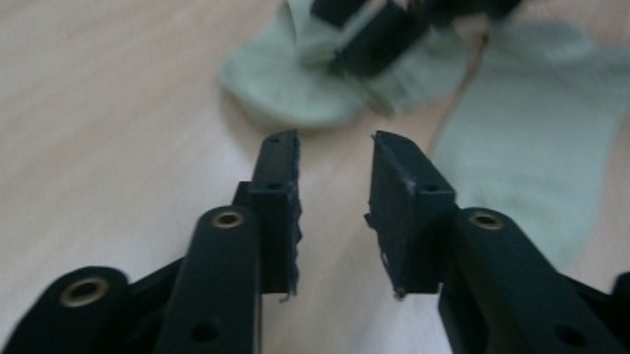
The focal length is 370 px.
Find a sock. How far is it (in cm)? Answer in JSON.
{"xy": [556, 87], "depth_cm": 20.4}
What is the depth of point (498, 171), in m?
0.167
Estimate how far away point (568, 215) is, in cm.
16.1
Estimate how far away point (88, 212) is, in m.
0.149
